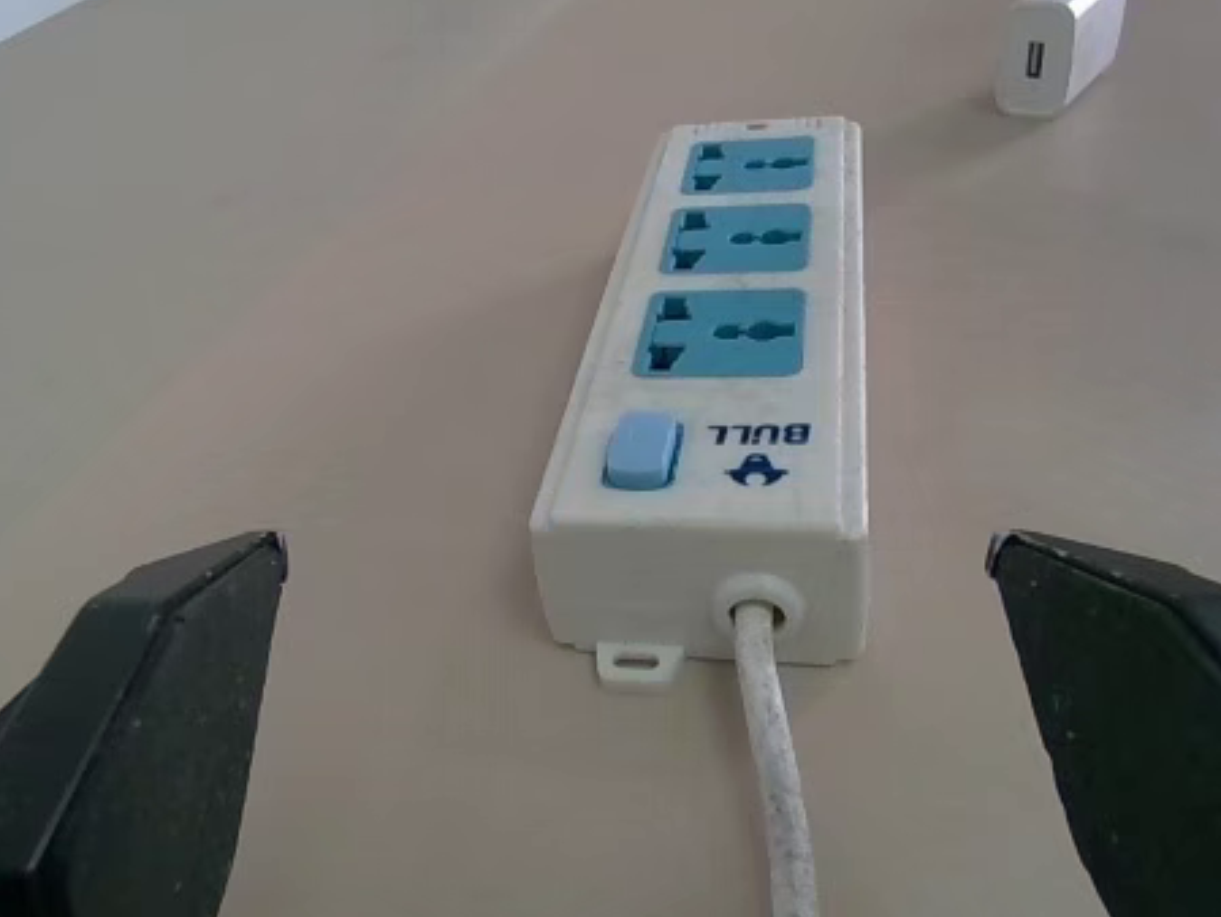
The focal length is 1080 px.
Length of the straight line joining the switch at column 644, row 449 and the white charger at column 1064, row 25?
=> As the crow flies, the switch at column 644, row 449 to the white charger at column 1064, row 25 is 24.2 cm.
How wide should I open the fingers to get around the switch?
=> The switch is approximately 1.1 cm in width.
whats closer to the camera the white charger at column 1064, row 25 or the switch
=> Depth-wise, of the white charger at column 1064, row 25 and the switch, the nearer is the switch.
